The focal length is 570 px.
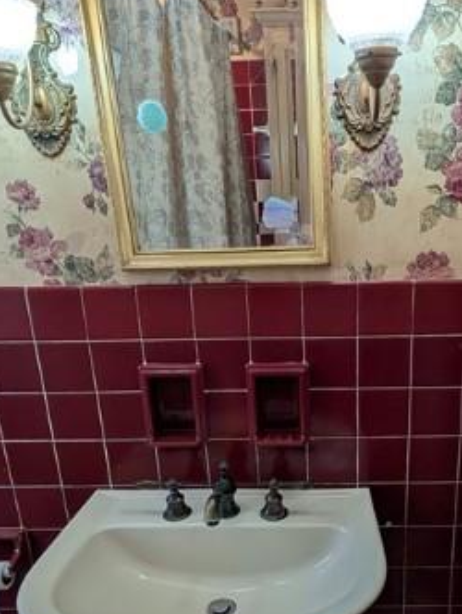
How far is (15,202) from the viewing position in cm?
125

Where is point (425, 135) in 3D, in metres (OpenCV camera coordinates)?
(0.37, -0.31, 1.10)

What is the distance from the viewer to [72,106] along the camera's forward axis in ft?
3.96

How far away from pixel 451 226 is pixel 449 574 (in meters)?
0.79

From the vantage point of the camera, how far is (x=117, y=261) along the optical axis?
124cm

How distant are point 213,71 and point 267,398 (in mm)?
638

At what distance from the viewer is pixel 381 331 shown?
1.15m

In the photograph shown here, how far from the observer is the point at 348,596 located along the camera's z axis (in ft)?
2.87

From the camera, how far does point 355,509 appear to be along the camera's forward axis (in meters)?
1.15

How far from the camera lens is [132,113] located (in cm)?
119

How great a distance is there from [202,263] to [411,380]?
490mm

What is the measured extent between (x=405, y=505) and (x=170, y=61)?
1.01m

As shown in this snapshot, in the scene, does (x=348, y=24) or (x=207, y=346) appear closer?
(x=348, y=24)

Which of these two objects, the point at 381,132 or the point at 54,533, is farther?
the point at 54,533

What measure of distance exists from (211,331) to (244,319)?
3.0 inches

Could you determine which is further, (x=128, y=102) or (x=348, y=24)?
(x=128, y=102)

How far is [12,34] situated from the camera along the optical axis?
109 centimetres

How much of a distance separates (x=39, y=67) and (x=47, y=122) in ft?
0.31

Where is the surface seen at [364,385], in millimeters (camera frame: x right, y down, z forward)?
(289, 173, 1170)

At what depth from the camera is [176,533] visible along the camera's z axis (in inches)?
46.6

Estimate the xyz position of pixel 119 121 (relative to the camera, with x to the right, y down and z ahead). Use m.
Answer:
(-0.19, -0.33, 1.19)
